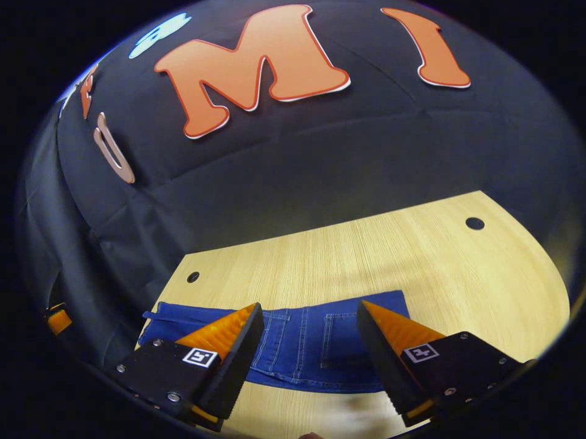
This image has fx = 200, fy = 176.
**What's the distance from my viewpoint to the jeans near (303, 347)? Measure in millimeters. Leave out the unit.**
260

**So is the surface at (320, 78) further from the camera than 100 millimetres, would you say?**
yes

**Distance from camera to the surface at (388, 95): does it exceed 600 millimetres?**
no

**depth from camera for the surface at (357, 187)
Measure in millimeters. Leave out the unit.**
444

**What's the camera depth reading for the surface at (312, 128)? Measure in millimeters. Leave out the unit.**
341

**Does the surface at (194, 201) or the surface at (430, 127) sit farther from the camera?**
surface at (194, 201)

